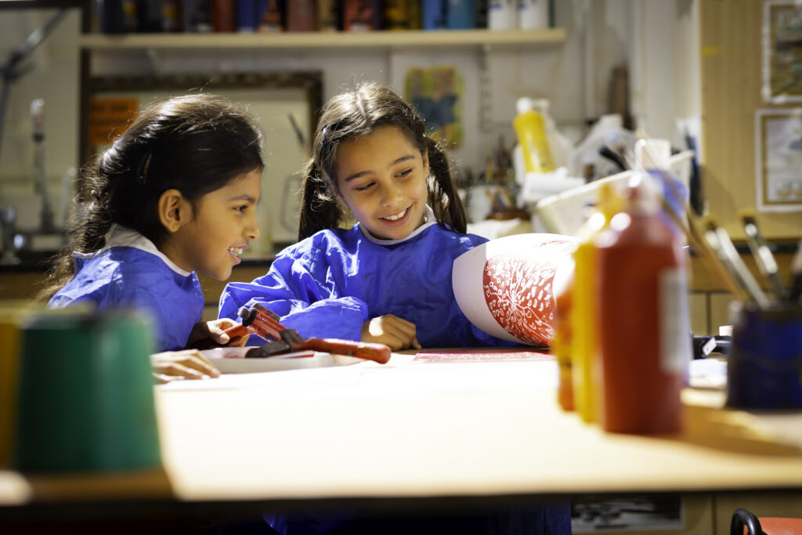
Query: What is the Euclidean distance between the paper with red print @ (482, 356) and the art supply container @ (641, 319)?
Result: Just about 542 mm.
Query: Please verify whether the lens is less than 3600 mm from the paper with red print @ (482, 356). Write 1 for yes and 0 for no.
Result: 1
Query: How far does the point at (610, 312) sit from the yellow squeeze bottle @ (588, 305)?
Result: Straight line: 31 mm.
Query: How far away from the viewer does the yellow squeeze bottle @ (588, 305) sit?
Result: Looks like 1052 mm.
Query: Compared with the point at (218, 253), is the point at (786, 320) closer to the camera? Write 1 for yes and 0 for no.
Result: 1
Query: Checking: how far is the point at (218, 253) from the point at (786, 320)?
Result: approx 940 mm
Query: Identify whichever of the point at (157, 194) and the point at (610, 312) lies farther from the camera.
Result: That's the point at (157, 194).
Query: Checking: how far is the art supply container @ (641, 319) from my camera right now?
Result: Its depth is about 1021 mm.
